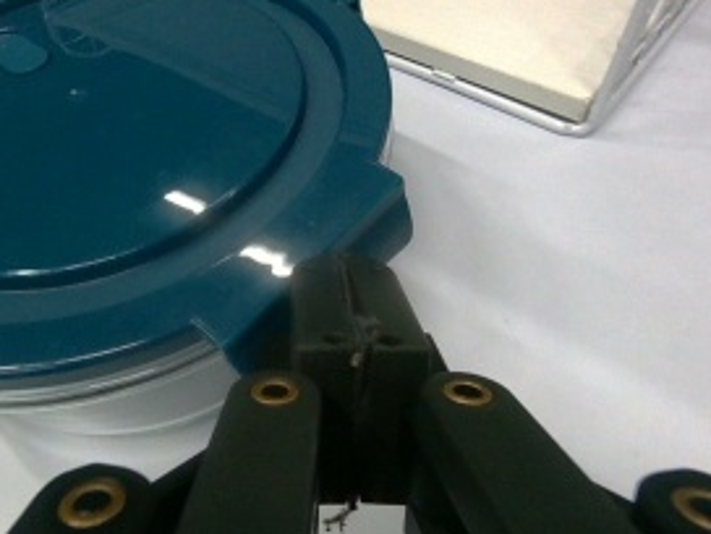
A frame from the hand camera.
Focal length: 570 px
1. Is pixel 448,414 nearer to the point the photo was taken from than the dark teal clip-on lid seen at 82,160?
yes
